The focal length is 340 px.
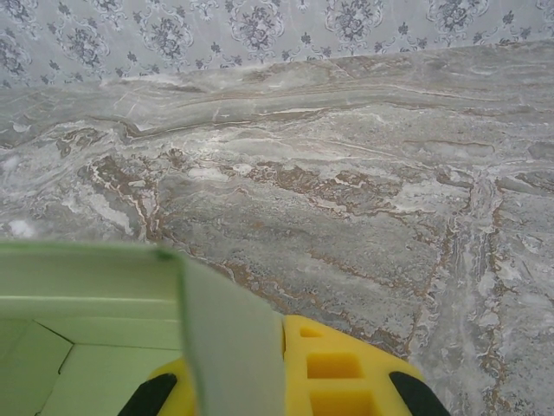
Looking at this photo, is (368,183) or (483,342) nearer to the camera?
(483,342)

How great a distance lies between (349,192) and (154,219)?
0.498 ft

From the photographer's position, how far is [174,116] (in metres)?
0.362

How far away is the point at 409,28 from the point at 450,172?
23.5 cm

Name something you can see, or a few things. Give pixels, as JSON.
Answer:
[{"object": "box", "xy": [86, 329]}]

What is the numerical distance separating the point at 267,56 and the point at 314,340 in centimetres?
42.5

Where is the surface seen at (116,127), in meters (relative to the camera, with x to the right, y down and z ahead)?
(-0.174, -0.087, 0.362)

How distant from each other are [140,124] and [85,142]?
0.194 ft

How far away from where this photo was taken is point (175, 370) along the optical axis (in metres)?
0.066

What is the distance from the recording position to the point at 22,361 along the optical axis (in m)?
0.148

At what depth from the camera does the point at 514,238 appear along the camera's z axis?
0.212 m

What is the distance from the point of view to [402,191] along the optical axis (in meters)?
0.250

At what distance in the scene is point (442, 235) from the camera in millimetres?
221

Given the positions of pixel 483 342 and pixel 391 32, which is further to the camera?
pixel 391 32

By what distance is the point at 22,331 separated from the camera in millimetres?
142

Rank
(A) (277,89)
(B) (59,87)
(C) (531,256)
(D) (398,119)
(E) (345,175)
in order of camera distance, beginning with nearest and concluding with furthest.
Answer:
(C) (531,256), (E) (345,175), (D) (398,119), (A) (277,89), (B) (59,87)

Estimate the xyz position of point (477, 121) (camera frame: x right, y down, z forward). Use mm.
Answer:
(174, -76, 293)

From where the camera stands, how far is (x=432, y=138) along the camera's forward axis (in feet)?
0.939
